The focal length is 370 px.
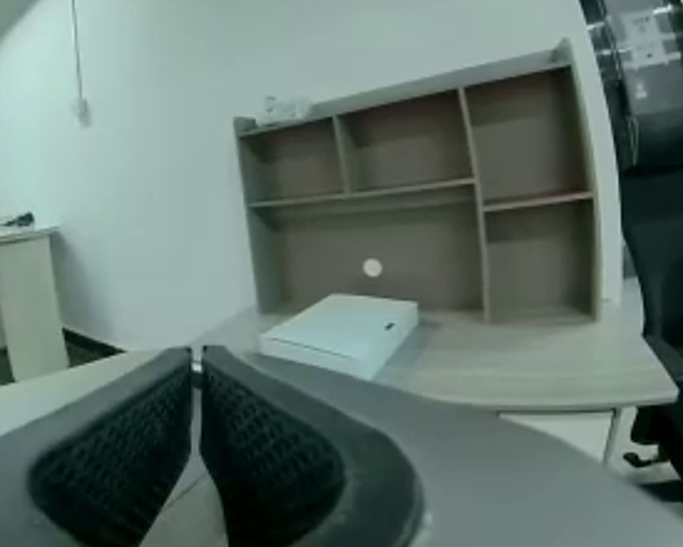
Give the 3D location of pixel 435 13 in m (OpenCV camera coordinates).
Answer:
(0.301, -0.658, 0.896)

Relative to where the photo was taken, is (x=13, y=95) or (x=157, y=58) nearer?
(x=157, y=58)

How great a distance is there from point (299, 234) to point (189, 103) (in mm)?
642

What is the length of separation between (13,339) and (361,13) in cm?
193.6

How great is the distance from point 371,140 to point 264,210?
0.393m

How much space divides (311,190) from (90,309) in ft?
4.668

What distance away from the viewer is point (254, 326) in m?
1.086

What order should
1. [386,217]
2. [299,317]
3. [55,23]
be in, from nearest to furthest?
[299,317] → [386,217] → [55,23]

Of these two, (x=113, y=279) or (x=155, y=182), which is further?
(x=113, y=279)

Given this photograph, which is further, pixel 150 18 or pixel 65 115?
pixel 65 115

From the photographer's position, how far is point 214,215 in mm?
1299

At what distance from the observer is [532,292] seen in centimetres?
103.4

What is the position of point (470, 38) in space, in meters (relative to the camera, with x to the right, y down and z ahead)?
(0.377, -0.572, 0.896)

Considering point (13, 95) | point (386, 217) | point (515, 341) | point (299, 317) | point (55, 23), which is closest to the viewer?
point (515, 341)

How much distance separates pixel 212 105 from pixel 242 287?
0.665m

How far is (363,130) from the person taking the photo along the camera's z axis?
3.450 feet

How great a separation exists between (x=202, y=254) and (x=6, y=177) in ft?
6.045

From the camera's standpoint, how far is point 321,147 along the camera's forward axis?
110.4cm

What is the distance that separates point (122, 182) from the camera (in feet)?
4.665

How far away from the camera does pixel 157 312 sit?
1.536 m

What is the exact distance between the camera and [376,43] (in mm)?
963

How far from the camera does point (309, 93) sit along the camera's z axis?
3.494ft

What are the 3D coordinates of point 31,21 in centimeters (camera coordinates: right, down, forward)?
(-180.0, -148.0, 137.6)
